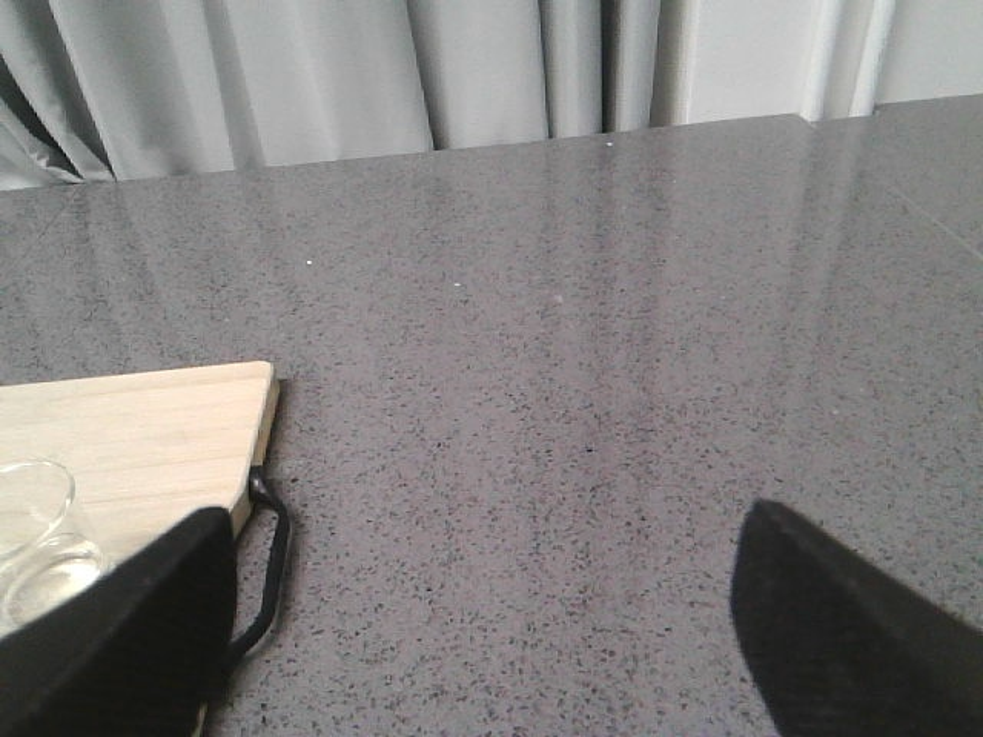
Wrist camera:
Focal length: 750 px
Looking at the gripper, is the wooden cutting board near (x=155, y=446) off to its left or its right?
left

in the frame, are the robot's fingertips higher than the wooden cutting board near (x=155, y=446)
no

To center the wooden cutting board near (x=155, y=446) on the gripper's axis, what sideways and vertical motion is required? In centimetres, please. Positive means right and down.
(-16.7, 10.5)

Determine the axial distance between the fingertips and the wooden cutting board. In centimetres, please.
24.0

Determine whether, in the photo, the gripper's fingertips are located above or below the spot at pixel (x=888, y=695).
above

